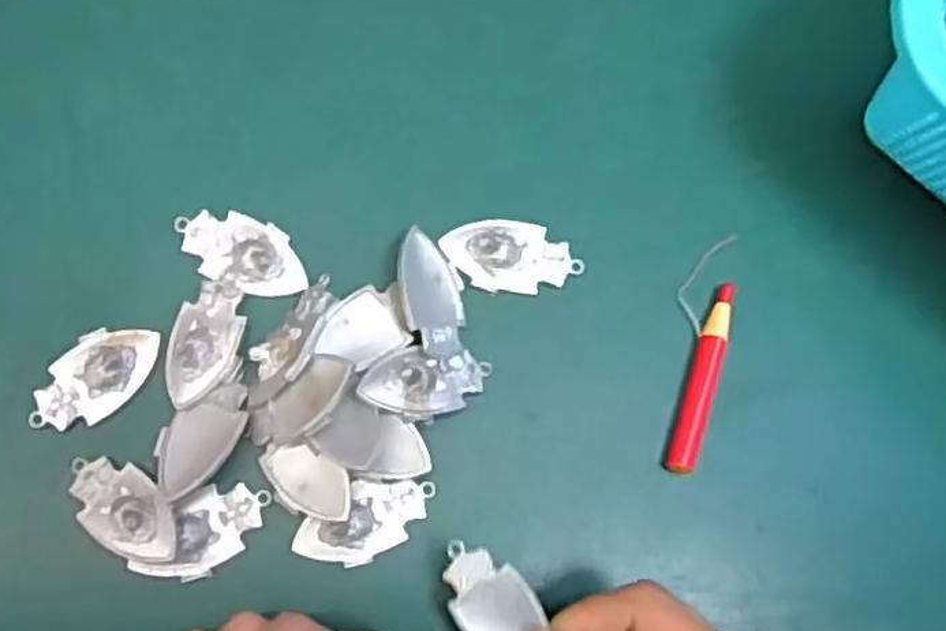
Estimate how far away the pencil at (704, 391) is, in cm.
29.5
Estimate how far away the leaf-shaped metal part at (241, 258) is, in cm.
29.5
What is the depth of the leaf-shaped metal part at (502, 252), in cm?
29.7
